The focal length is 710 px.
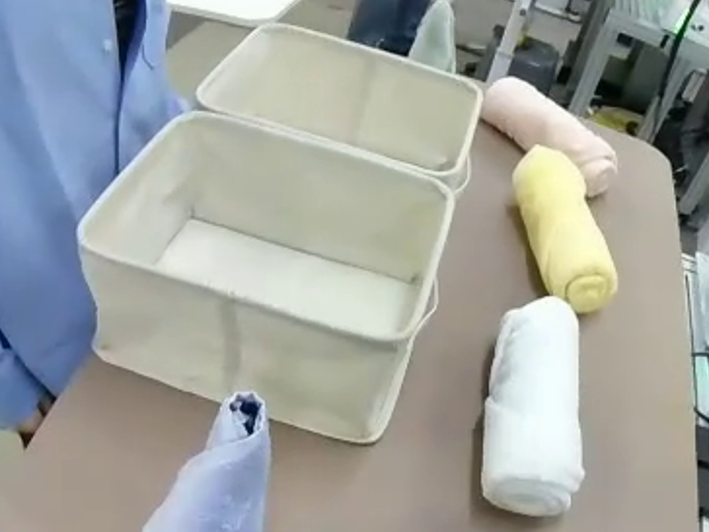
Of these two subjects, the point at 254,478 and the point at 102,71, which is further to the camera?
the point at 102,71

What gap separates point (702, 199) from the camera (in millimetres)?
2629

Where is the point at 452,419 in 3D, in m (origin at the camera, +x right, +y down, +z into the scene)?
(0.090, 0.142, 0.636)

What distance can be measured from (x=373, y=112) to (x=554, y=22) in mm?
3379

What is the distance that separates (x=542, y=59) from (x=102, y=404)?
8.766ft

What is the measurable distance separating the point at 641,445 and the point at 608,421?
0.042 m

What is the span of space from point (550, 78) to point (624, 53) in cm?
52.2

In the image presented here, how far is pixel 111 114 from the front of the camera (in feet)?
2.232

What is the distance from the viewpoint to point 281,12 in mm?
1257

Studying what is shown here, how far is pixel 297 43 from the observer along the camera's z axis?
0.850 m

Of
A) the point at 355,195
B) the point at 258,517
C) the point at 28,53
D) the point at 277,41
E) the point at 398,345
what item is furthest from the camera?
the point at 277,41

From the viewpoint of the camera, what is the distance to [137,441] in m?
0.566

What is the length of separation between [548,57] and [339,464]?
2717 mm

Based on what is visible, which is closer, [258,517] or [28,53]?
[258,517]

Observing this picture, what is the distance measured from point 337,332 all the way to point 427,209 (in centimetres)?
21.5

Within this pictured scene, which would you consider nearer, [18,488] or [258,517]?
[258,517]

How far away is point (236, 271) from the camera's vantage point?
71.6cm

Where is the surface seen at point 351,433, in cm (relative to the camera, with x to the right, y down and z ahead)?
(-0.4, 14.3, 59.3)

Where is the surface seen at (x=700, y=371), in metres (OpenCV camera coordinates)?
(0.512, 0.150, 0.951)

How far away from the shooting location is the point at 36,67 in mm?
566

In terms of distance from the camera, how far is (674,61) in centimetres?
224.8

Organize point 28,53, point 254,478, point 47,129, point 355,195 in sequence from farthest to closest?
point 355,195 → point 47,129 → point 28,53 → point 254,478

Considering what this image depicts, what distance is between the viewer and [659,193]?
3.291 feet
